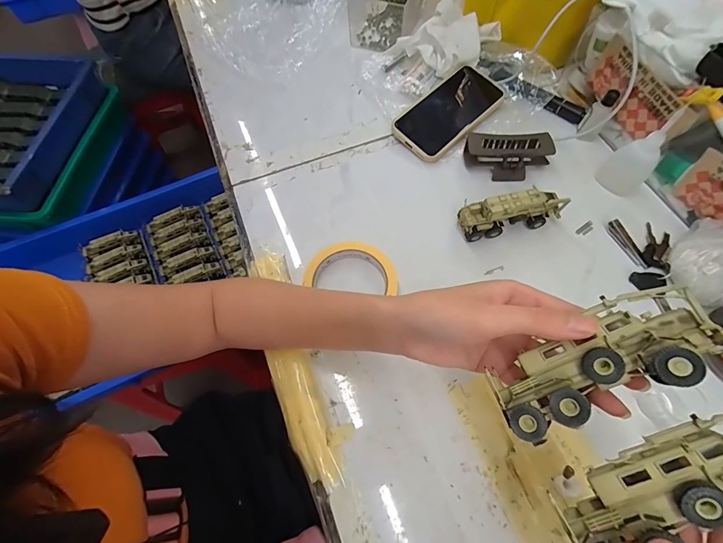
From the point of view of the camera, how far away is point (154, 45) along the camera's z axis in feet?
2.813

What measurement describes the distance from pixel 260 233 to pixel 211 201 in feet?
1.290

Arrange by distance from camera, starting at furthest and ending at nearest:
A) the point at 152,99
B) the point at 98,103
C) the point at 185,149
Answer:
the point at 185,149 → the point at 152,99 → the point at 98,103

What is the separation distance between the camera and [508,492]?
11.72 inches

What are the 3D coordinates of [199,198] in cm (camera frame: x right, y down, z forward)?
(-34.2, -15.5, 73.4)

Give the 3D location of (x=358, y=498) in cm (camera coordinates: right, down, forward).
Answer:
(-0.2, 19.6, 29.9)

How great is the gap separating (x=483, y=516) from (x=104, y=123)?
98.4cm

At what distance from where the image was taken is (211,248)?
2.254ft

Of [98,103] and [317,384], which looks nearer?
[317,384]

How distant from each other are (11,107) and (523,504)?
113.1 centimetres

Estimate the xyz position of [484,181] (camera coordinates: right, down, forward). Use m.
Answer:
(0.157, -0.114, 0.440)

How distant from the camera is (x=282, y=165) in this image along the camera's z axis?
45.5cm

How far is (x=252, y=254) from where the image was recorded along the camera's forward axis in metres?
0.404

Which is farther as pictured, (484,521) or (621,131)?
(621,131)

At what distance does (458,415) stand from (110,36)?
109.7 cm

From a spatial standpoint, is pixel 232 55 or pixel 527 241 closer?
pixel 527 241

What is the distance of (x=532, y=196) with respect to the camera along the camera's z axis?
0.373 m

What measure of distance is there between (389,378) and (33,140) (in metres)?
0.854

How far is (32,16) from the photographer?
106.3 centimetres

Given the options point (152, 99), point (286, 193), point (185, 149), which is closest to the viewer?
point (286, 193)

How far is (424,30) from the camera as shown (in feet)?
1.680

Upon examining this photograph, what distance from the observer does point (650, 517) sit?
15.9 centimetres
